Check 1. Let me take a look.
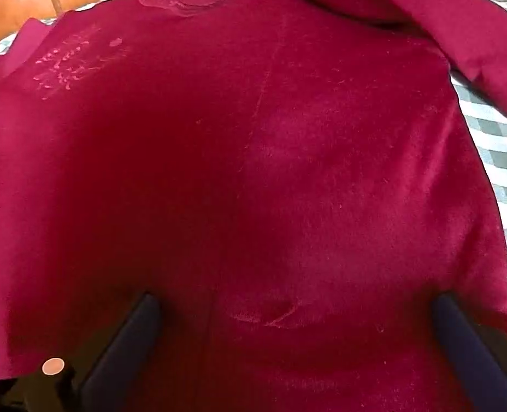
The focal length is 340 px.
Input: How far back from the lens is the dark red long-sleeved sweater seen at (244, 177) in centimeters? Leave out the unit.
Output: 13.6
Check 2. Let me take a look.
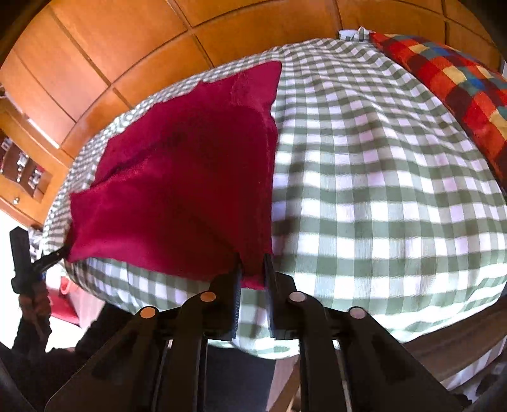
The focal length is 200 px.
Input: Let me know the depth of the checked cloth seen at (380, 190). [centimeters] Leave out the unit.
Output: 13.3
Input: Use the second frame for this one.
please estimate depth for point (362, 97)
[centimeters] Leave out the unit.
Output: 18.7
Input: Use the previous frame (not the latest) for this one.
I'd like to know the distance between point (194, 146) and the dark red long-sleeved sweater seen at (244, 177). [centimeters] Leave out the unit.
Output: 3.3
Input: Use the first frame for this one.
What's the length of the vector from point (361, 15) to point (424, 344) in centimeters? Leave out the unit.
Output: 20.0
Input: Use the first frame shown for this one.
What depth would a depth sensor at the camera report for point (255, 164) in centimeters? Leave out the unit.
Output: 13.9
